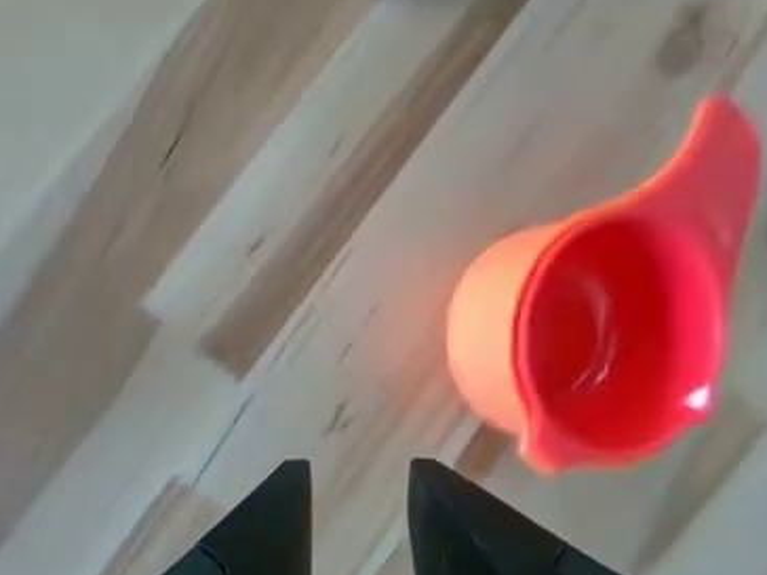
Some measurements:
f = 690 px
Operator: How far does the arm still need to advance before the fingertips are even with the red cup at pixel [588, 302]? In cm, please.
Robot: About 15.8cm along the axis.
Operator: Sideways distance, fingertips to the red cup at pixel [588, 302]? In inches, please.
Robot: 3.8in right, approximately.
